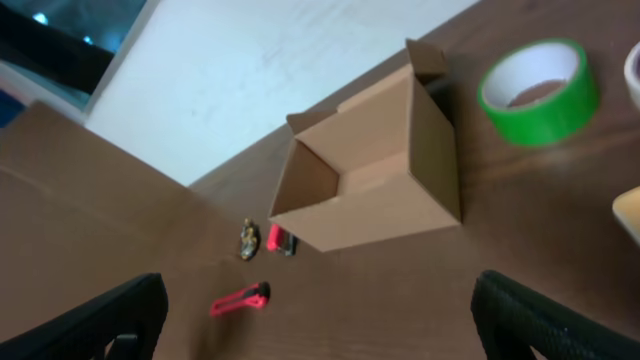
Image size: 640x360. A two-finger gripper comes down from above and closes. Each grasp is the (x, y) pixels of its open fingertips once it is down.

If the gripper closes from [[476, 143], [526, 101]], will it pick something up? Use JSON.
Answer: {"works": true}

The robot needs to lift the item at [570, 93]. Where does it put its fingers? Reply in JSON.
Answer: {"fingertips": [[476, 137], [525, 100]]}

